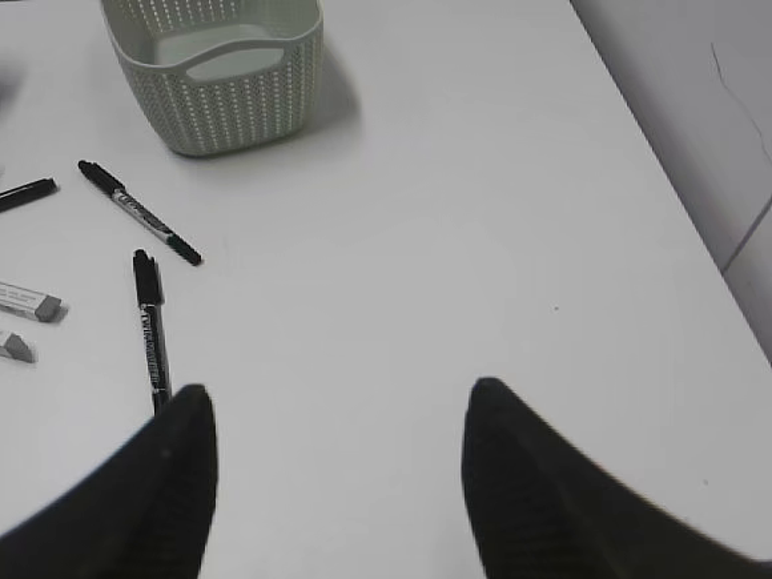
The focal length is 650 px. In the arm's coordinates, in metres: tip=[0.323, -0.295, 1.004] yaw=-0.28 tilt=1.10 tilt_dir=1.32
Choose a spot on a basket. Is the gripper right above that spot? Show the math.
Basket: pixel (222, 72)
Where the gripper would land: below the image
Offset right in the image ~ -0.092 m
Offset up in the image ~ 0.386 m
Image right, in the arm's axes = (cos(yaw), sin(yaw)) = (cos(-0.28), sin(-0.28)) = (0.961, -0.276)
Image up, in the arm's axes = (-sin(yaw), cos(yaw)) = (0.276, 0.961)
Move = offset right * image right + offset up * image up = -0.092 * (0.961, -0.276) + 0.386 * (0.276, 0.961) = (0.018, 0.396) m
New position = tip + move = (0.323, -0.295) + (0.018, 0.396) = (0.341, 0.101) m
Distance to move = sqrt(0.018**2 + 0.396**2) = 0.396 m
Lined up (within 0.02 m)? 0.396 >= 0.02, so no
